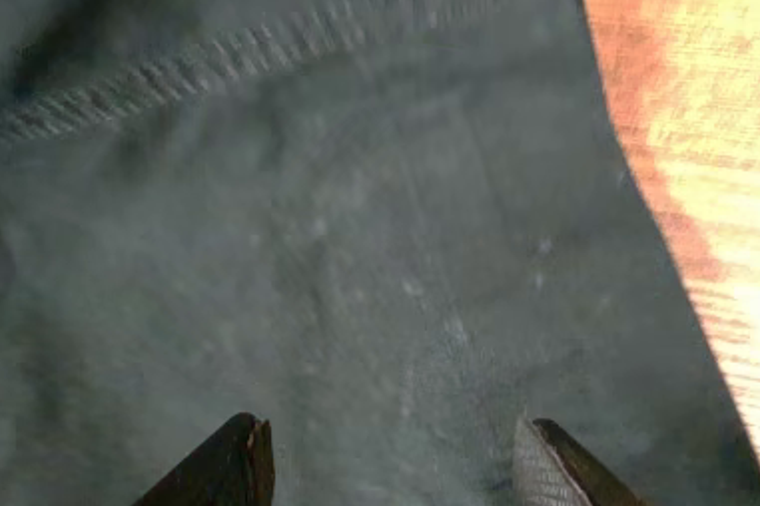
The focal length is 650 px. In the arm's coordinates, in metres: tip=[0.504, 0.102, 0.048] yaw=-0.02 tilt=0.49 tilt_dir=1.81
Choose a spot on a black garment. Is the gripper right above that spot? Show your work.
Black garment: at (196, 174)
Going straight down, the gripper lands at: (427, 368)
Error right in the image ≈ -0.060 m
Error up in the image ≈ 0.047 m
Image right, in the arm's axes = (cos(yaw), sin(yaw)) = (cos(-0.02), sin(-0.02)) = (1.000, -0.020)
Image up, in the arm's axes = (-sin(yaw), cos(yaw)) = (0.020, 1.000)
Move = error right × image right + error up × image up = -0.060 × (1.000, -0.020) + 0.047 × (0.020, 1.000) = (-0.059, 0.048) m
Target = tip + move = (0.504, 0.102) + (-0.059, 0.048) = (0.445, 0.150) m
Length of the move = √((-0.059)² + 0.048²) = 0.076 m
Lined up (within 0.02 m)? 0.076 ≥ 0.02, so no
